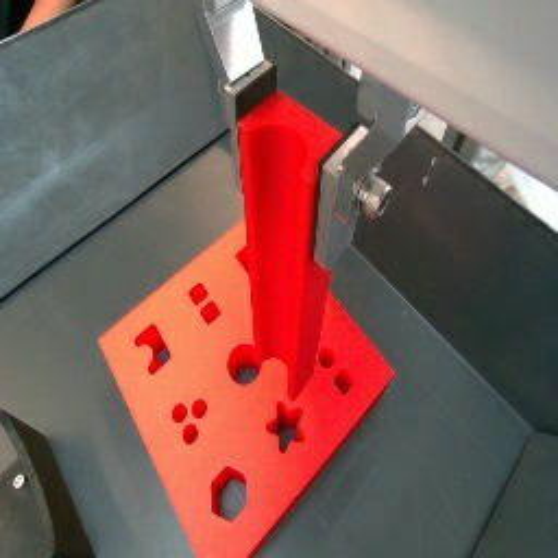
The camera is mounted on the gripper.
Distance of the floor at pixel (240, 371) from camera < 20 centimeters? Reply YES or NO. NO
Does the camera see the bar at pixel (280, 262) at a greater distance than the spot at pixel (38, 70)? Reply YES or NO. NO
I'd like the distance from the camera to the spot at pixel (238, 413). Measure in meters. 0.33 meters
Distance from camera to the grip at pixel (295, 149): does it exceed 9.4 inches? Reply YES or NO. NO
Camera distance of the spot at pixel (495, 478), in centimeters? 35 centimeters
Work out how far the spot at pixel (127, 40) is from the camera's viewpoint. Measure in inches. 20 inches
